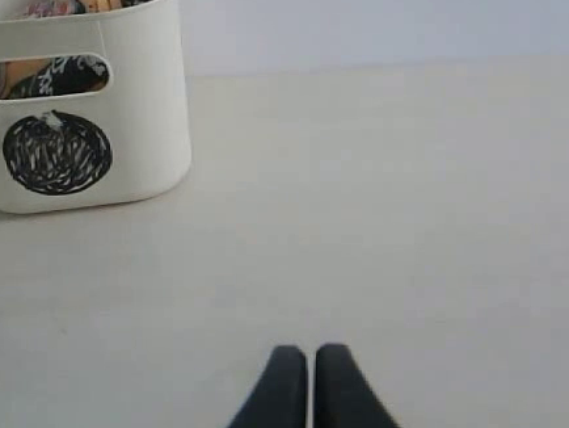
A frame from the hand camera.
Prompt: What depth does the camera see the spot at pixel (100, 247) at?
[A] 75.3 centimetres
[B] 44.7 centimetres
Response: B

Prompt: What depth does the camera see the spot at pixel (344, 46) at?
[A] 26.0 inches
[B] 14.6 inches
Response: A

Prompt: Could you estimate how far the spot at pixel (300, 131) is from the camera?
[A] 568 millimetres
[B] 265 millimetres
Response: A

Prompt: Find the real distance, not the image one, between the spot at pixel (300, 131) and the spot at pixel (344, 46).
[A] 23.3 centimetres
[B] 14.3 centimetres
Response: B

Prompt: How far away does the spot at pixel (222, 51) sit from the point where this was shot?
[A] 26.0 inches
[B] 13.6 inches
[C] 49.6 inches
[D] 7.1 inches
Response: A

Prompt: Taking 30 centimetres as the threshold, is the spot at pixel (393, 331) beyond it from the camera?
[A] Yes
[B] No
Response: A

